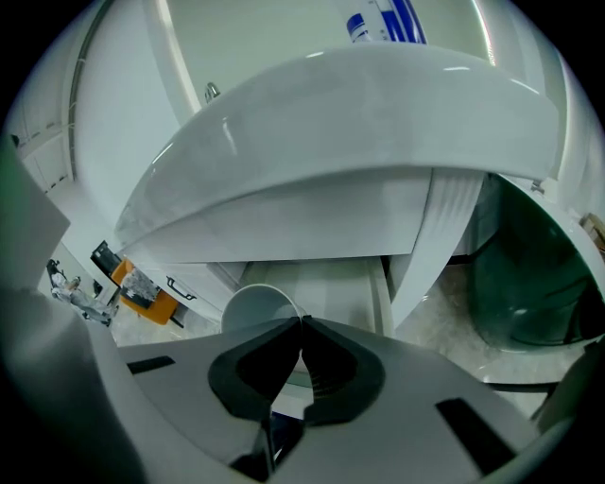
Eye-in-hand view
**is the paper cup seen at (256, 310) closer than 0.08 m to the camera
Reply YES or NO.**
NO.

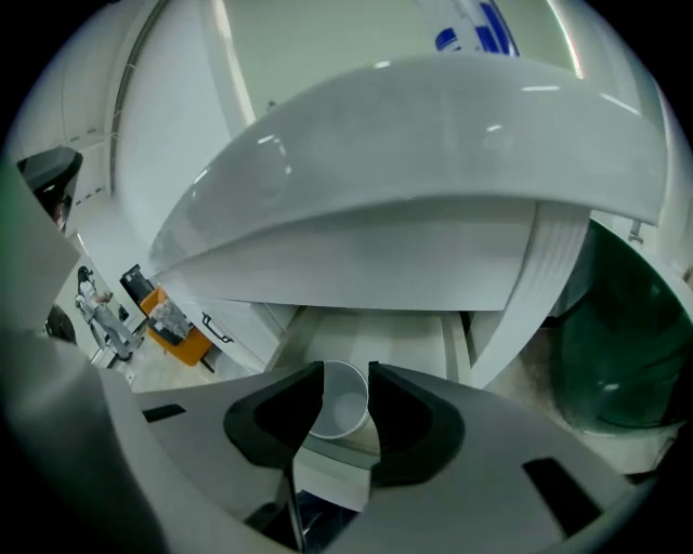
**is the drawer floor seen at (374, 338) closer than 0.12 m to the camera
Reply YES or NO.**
NO.

